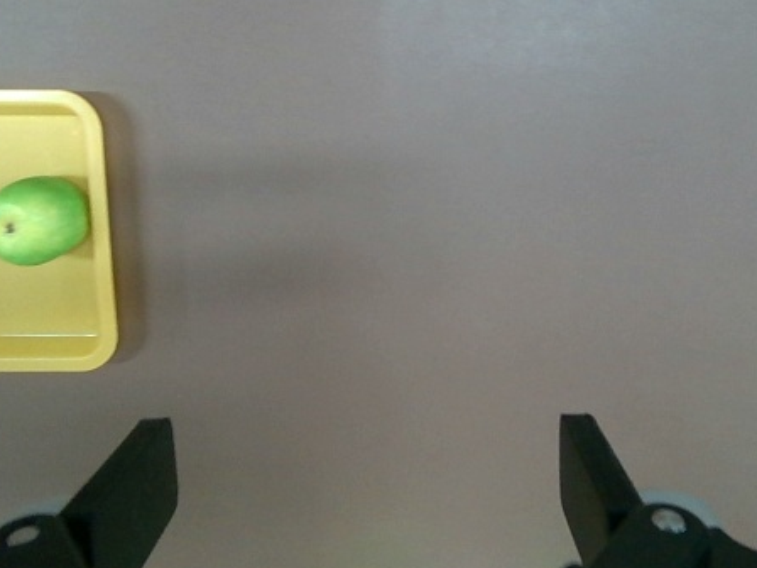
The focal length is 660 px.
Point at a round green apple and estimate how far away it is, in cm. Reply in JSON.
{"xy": [32, 220], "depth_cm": 54.8}
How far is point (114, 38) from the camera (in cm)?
59.1
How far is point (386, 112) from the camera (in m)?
0.606
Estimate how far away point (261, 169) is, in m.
0.614
